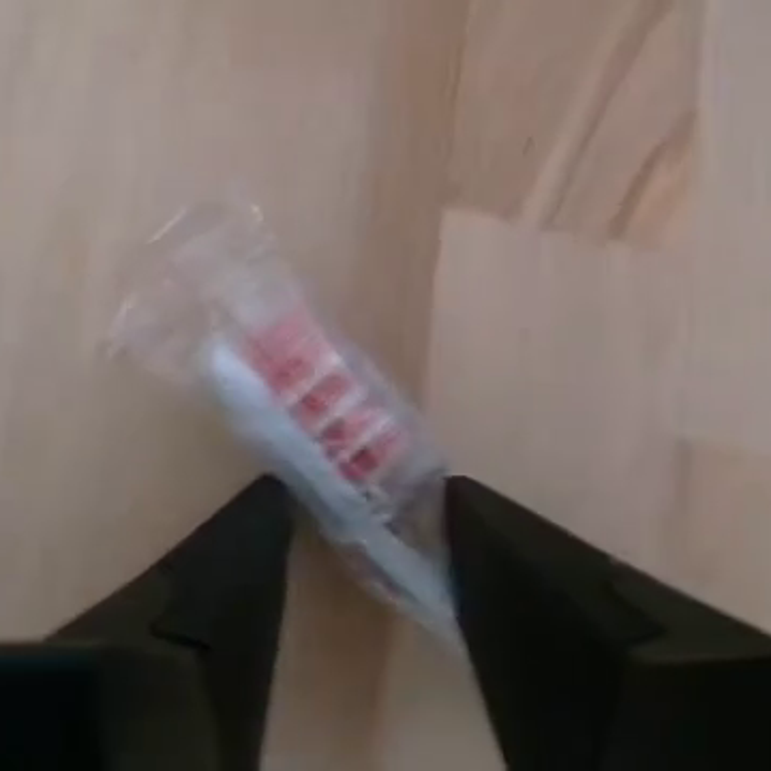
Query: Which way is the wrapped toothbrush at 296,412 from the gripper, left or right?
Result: Left
